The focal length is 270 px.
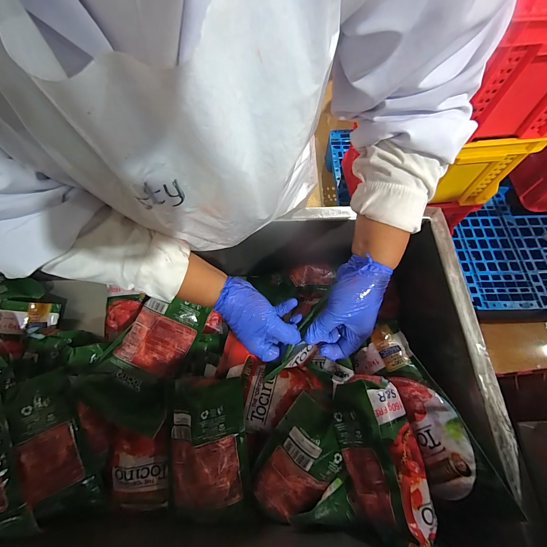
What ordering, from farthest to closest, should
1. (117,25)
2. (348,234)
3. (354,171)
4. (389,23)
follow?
(348,234) > (354,171) > (389,23) > (117,25)

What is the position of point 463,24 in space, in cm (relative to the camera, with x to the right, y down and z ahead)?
(13.4, -17.6, 19.2)

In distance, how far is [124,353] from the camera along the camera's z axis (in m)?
0.465

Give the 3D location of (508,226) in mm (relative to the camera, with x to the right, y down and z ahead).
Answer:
(999, -198, 1157)

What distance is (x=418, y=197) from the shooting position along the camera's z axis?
0.294 meters

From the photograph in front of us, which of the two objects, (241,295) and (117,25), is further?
(241,295)

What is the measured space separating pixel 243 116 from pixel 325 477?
0.477 m

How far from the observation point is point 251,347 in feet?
1.098

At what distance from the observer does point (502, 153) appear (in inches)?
28.62

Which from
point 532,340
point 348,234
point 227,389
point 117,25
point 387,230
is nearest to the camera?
point 117,25

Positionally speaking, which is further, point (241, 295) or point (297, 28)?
point (241, 295)

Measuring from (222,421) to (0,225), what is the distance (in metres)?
0.381

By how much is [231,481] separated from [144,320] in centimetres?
30.4

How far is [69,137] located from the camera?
179 mm

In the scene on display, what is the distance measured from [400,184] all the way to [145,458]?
1.866ft

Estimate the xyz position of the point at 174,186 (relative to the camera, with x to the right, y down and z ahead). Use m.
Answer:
(-0.074, -0.065, 0.204)

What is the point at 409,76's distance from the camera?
0.225 meters

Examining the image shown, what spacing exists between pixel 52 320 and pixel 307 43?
0.764 m

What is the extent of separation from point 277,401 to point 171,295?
272mm

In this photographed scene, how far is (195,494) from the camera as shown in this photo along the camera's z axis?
1.380 feet

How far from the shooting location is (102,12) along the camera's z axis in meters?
0.131

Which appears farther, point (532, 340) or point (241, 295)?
point (532, 340)

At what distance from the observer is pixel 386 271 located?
30.7cm
